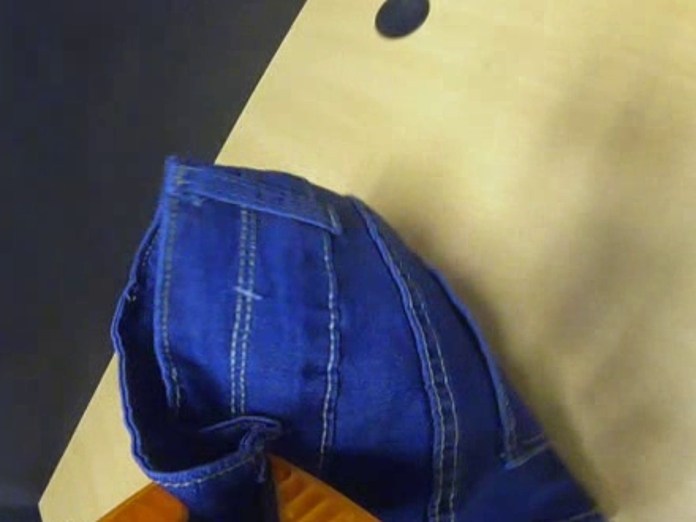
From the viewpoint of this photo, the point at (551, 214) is 27.6cm away.
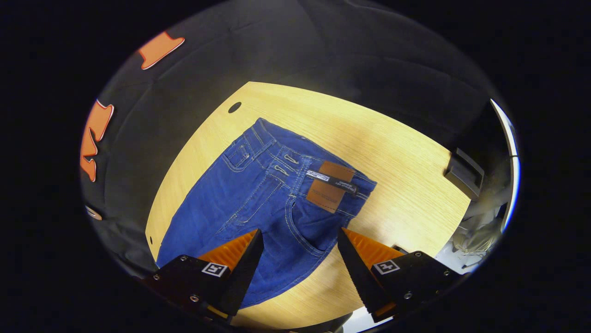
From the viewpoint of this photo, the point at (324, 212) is 15.6cm away.
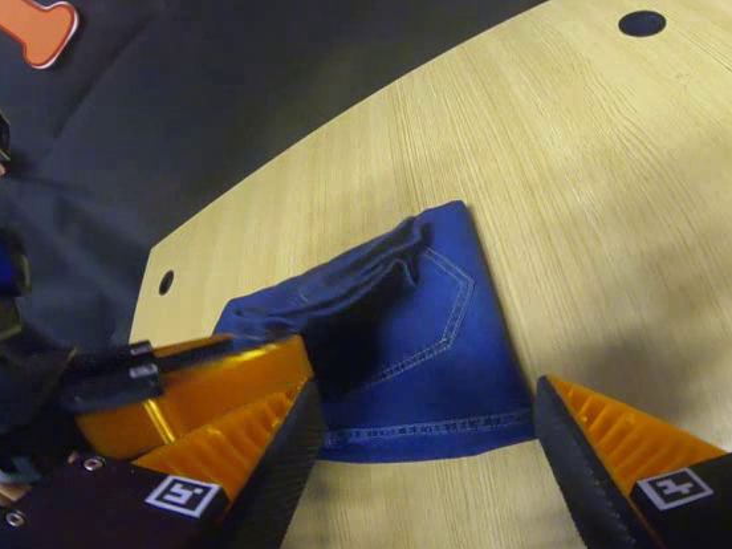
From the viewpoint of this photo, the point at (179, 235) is 77.3cm away.
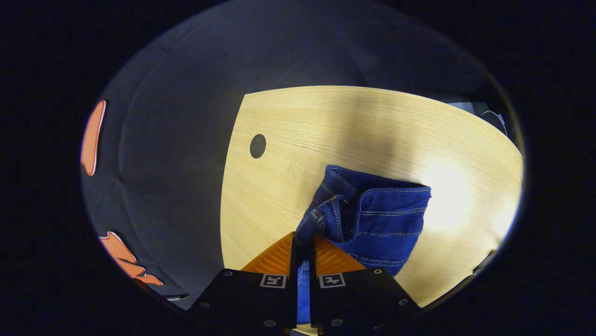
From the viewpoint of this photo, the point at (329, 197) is 19.8cm away.
